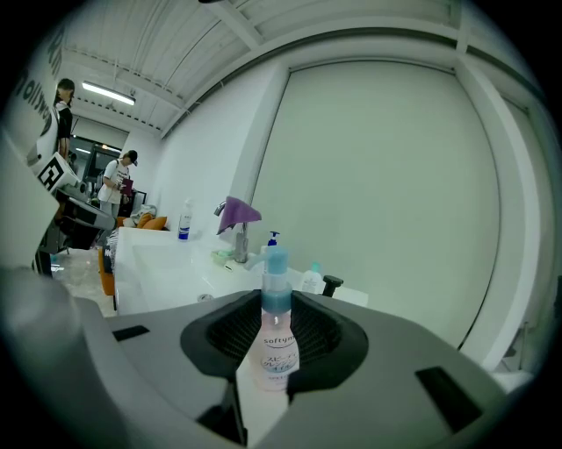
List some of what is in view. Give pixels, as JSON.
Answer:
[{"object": "clear pump bottle", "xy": [274, 343]}]

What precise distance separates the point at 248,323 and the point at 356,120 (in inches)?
38.73

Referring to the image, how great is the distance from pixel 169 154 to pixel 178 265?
243.2cm

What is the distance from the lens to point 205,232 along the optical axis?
0.823 metres

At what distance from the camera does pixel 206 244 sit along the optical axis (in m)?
0.723

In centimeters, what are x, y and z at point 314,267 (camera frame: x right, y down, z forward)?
(11.1, 12.6, 38.9)

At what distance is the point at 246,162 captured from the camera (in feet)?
2.665

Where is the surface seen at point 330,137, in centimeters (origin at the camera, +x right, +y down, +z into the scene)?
(30.5, -52.4, 66.5)

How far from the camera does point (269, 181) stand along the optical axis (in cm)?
84.5

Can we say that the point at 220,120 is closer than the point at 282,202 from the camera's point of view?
No

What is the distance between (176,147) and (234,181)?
1.895 metres

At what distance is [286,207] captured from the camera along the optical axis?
76.0cm

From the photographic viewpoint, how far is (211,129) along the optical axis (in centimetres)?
103.9

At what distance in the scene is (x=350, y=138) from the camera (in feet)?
1.986

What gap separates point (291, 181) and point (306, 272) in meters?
0.548

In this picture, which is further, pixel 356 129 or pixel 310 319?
pixel 356 129

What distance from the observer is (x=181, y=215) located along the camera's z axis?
64.8cm

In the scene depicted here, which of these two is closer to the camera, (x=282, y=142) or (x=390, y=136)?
(x=390, y=136)
